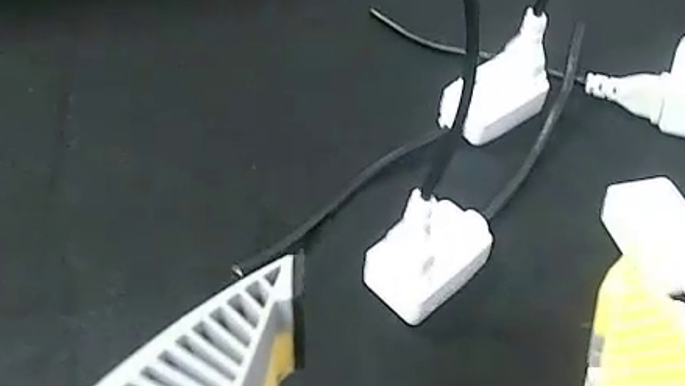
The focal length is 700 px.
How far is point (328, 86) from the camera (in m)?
0.35
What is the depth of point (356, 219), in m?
0.30
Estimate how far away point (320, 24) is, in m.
0.38
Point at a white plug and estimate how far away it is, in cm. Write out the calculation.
Position in the image: (437, 247)
Edge pixels: (389, 305), (461, 209)
Span in the image = sqrt((461 - 389)**2 + (305 - 209)**2) = 120 px
True span ~ 4.9 cm
Depth = focal length * true span / span in the image = 700 * 4.9 / 120 = 28.6 cm
